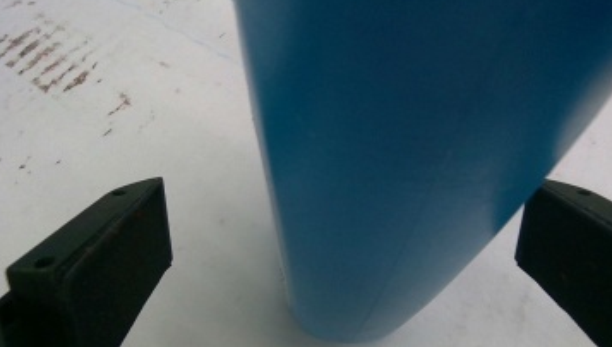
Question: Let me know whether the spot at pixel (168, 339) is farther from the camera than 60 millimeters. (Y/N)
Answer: Y.

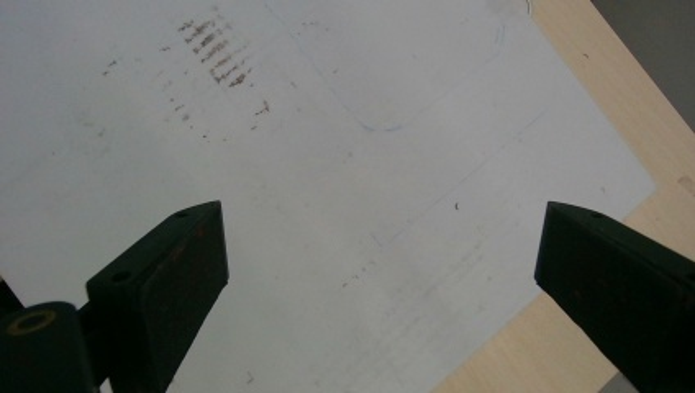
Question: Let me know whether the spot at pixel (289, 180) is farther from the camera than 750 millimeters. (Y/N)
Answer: N.

